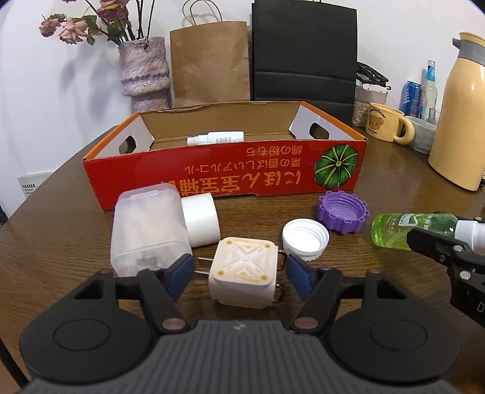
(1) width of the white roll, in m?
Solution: 0.026
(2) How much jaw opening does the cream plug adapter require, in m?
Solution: 0.043
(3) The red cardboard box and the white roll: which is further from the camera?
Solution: red cardboard box
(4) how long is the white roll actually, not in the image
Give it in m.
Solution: 0.042
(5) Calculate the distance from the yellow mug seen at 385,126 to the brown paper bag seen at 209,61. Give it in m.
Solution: 0.462
